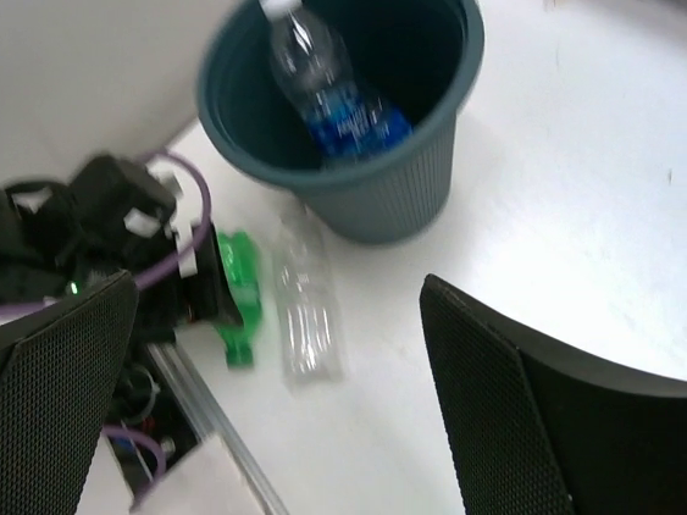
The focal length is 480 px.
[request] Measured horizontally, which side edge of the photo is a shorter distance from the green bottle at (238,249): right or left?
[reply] left
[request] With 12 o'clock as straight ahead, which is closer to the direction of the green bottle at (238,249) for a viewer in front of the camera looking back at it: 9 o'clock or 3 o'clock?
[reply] 3 o'clock
